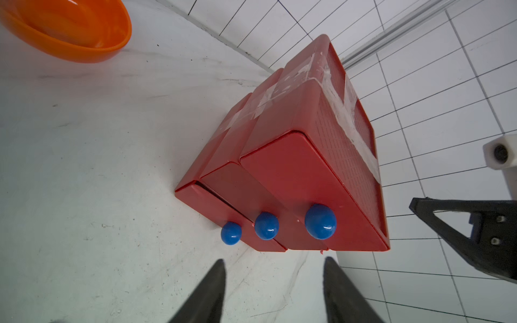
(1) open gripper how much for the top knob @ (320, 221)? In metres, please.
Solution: 0.029 m
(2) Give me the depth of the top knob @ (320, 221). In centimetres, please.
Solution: 16.9 cm
